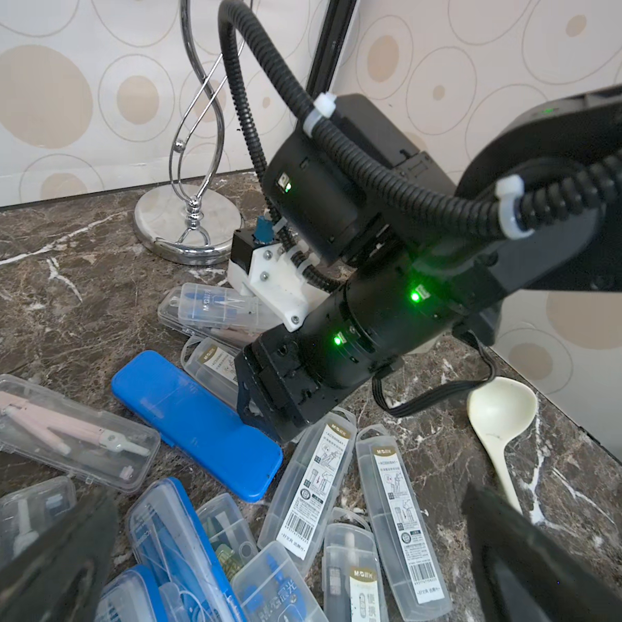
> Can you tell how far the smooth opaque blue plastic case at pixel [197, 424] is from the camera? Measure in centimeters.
Depth: 29.3 centimeters.
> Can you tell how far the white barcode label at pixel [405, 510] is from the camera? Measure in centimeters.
Depth: 29.6 centimeters.
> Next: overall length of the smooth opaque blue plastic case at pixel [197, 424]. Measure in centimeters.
Around 15.7 centimeters, longest side.
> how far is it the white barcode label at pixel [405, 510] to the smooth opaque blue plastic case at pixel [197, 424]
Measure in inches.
~7.4 inches
